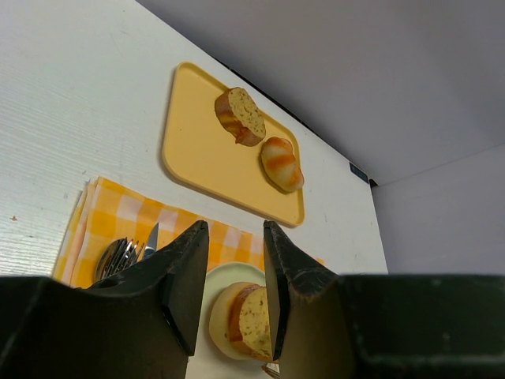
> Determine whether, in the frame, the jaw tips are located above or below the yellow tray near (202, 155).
below
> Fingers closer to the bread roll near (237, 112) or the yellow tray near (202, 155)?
the yellow tray
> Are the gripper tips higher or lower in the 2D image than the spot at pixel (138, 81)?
lower
